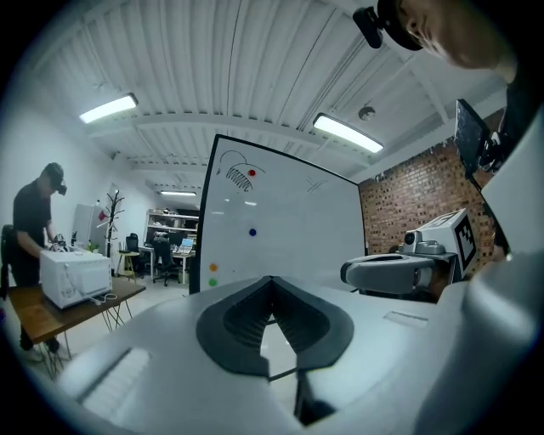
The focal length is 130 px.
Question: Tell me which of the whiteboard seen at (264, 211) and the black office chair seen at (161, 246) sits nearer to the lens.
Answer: the whiteboard

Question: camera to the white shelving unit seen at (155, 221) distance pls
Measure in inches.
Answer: about 129.7 in

